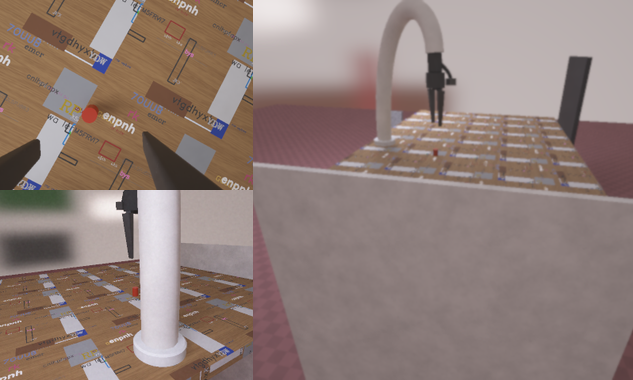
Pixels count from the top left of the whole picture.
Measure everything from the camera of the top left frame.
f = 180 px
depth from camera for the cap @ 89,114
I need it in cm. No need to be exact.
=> It's roughly 23cm from the lens.
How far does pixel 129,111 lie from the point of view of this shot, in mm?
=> Maybe 263mm.
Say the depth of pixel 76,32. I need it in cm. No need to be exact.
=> Roughly 24cm from the viewpoint.
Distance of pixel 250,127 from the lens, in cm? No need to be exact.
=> Estimated at 28cm.
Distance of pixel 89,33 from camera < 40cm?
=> Yes
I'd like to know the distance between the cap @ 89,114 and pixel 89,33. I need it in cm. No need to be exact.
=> My estimate is 11cm.
